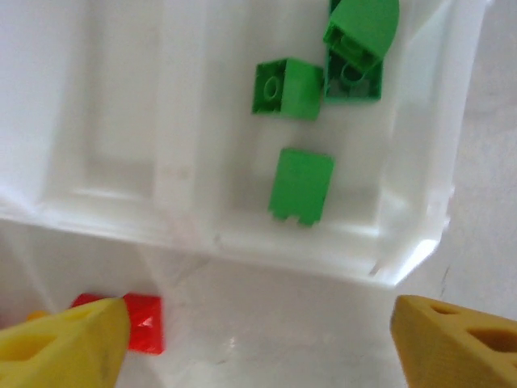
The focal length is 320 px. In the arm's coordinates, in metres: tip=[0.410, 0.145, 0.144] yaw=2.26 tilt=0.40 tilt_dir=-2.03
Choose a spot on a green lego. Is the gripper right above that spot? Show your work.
Green lego: at (304, 171)
Going straight down, the gripper lands at: (285, 242)
Offset right in the picture ≈ 0.010 m
Offset up in the picture ≈ 0.039 m
Picture right, in the arm's axes = (cos(yaw), sin(yaw)) = (cos(2.26), sin(2.26)) = (-0.636, 0.772)
Picture up, in the arm's axes = (-sin(yaw), cos(yaw)) = (-0.772, -0.636)
Move = offset right × picture right + offset up × picture up = 0.010 × (-0.636, 0.772) + 0.039 × (-0.772, -0.636) = (-0.036, -0.017) m
New position = tip + move = (0.410, 0.145) + (-0.036, -0.017) = (0.374, 0.128) m
Distance to move = √((-0.036)² + (-0.017)²) = 0.040 m
Lined up (within 0.02 m)? 0.040 ≥ 0.02, so no
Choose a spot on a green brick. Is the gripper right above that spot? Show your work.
Green brick: at (361, 28)
Going straight down, the gripper lands at: (285, 242)
Offset right in the picture ≈ 0.037 m
Offset up in the picture ≈ 0.106 m
Picture right, in the arm's axes = (cos(yaw), sin(yaw)) = (cos(2.26), sin(2.26)) = (-0.636, 0.772)
Picture up, in the arm's axes = (-sin(yaw), cos(yaw)) = (-0.772, -0.636)
Move = offset right × picture right + offset up × picture up = 0.037 × (-0.636, 0.772) + 0.106 × (-0.772, -0.636) = (-0.105, -0.039) m
New position = tip + move = (0.410, 0.145) + (-0.105, -0.039) = (0.305, 0.106) m
Distance to move = √((-0.105)² + (-0.039)²) = 0.112 m
Lined up (within 0.02 m)? 0.112 ≥ 0.02, so no
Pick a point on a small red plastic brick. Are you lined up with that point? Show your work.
Small red plastic brick: at (144, 307)
Going straight down, the gripper lands at: (285, 242)
Offset right in the picture ≈ -0.110 m
Offset up in the picture ≈ -0.063 m
Picture right, in the arm's axes = (cos(yaw), sin(yaw)) = (cos(2.26), sin(2.26)) = (-0.636, 0.772)
Picture up, in the arm's axes = (-sin(yaw), cos(yaw)) = (-0.772, -0.636)
Move = offset right × picture right + offset up × picture up = -0.110 × (-0.636, 0.772) + (-0.063) × (-0.772, -0.636) = (0.119, -0.045) m
New position = tip + move = (0.410, 0.145) + (0.119, -0.045) = (0.529, 0.100) m
Distance to move = √(0.119² + (-0.045)²) = 0.127 m
Lined up (within 0.02 m)? 0.127 ≥ 0.02, so no
